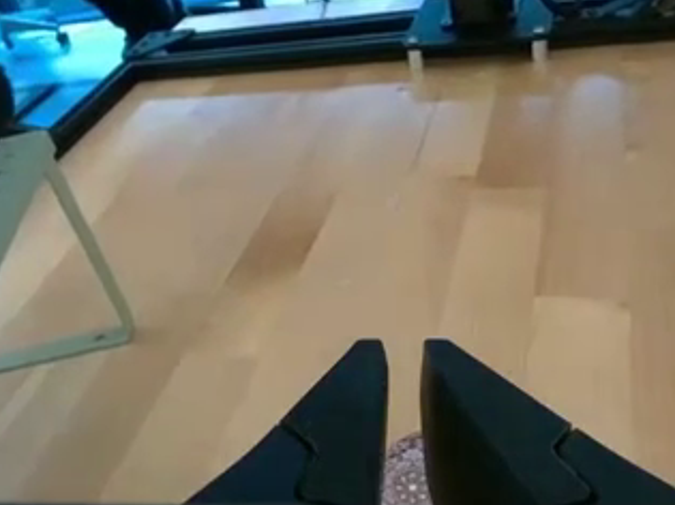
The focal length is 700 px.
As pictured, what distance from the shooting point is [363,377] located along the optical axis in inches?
3.51

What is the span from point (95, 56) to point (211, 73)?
3.00m

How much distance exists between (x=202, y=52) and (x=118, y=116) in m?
0.12

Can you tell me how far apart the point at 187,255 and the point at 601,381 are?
279 mm

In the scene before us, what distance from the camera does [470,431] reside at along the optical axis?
77mm

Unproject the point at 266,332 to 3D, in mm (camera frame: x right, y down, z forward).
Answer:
(-41, 46, 401)

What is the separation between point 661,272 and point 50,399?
1.136 ft

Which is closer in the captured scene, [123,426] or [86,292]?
[123,426]

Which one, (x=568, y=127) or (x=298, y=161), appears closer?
(x=568, y=127)

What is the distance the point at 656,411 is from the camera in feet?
1.01

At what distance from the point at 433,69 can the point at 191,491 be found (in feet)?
1.44

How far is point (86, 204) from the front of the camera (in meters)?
0.56

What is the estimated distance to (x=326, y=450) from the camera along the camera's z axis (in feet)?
0.22

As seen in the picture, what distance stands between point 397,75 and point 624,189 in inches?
10.30

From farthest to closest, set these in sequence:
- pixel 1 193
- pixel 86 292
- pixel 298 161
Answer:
pixel 298 161
pixel 86 292
pixel 1 193

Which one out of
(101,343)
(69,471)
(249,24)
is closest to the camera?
(69,471)

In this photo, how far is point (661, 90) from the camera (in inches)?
20.36

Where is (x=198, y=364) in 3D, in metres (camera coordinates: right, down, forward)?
(-0.079, 0.063, 0.391)

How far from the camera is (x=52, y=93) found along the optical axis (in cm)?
319.6

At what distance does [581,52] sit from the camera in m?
0.59

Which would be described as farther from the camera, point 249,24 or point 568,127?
point 249,24

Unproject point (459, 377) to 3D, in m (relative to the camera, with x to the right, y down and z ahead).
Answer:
(0.016, 0.016, 0.090)

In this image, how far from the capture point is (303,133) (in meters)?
0.58
